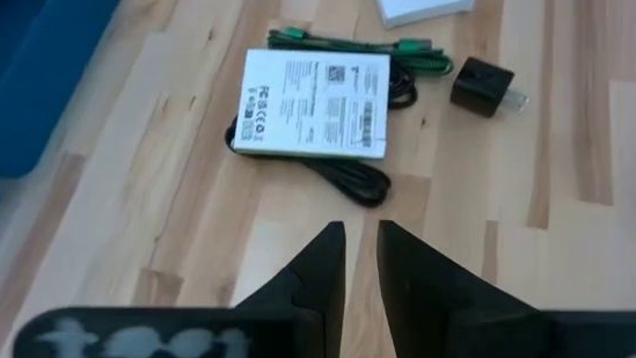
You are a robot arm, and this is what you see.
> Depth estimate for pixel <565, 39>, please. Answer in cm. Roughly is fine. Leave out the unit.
32
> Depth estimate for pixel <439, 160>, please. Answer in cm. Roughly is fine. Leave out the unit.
30
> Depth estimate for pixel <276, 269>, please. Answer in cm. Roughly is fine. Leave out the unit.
29
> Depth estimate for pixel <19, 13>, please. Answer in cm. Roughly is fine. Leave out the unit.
44
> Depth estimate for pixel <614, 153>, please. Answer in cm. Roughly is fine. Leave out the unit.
28
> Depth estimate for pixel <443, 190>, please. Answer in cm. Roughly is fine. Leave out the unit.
29
